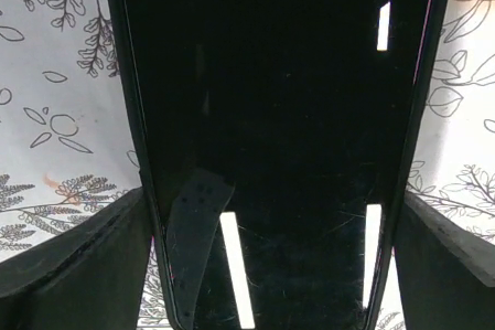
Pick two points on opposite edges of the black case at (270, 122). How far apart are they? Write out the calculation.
Actual size ≈ 7.6 cm
Opposite edges: (127, 117), (419, 128)
Size in pixels = sqrt((419 - 127)^2 + (128 - 117)^2) = 292 px
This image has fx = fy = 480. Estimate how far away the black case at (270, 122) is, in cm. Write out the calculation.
Distance = focal length * actual size / size in pixels = 480 * 7.6 / 292 = 12.5 cm
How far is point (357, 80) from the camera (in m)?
0.115
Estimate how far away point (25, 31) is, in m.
0.123
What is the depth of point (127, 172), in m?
0.149
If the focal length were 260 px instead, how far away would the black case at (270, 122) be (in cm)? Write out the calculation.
Distance = focal length * actual size / size in pixels = 260 * 7.6 / 292 = 6.8 cm
